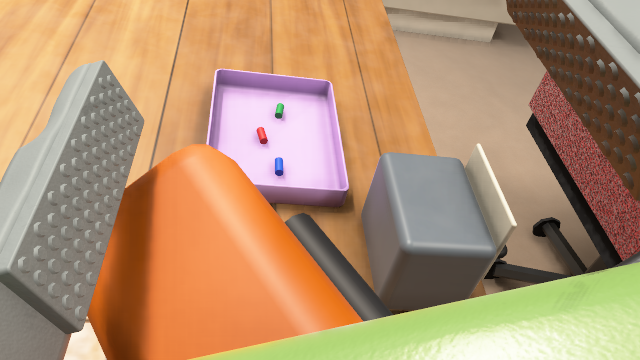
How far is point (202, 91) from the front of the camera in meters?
0.725

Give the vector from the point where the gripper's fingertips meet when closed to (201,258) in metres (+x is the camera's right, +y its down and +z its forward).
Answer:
(-0.026, 0.058, -0.003)

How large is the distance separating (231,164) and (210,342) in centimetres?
5.5

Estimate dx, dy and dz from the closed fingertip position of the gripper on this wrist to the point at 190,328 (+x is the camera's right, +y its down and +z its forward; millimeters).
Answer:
(-27, 74, -11)

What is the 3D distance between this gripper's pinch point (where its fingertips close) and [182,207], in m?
0.057

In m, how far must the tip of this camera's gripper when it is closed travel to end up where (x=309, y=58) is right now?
0.713

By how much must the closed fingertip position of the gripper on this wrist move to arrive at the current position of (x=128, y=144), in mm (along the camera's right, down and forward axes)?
(-47, 28, 3)

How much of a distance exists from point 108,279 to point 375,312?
0.083 metres

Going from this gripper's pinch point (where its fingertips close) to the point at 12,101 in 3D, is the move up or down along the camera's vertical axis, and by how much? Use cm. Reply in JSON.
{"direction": "up", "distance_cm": 5.6}

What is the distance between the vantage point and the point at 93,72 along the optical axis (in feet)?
0.453

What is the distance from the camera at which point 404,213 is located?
47.7 centimetres

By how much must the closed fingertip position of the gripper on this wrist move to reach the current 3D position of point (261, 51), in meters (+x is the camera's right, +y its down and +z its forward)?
(-0.086, -0.161, 0.686)

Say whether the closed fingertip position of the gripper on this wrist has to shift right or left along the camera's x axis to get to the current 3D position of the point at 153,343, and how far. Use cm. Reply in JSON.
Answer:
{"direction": "left", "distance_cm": 3.6}

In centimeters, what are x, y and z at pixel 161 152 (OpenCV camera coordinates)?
(-18.5, -3.2, 62.4)

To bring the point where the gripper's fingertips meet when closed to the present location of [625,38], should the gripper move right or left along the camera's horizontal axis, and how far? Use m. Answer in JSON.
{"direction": "right", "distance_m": 0.053}

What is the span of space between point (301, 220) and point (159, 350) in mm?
80

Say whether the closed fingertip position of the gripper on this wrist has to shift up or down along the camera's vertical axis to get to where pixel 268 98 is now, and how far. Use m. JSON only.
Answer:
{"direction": "up", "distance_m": 0.074}

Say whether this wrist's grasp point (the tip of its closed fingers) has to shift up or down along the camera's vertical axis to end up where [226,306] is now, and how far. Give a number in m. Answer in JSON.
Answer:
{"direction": "down", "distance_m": 0.069}

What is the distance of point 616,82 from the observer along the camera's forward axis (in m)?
0.085

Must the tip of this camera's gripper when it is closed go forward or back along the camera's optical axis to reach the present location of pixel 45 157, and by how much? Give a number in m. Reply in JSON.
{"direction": "back", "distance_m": 0.027}
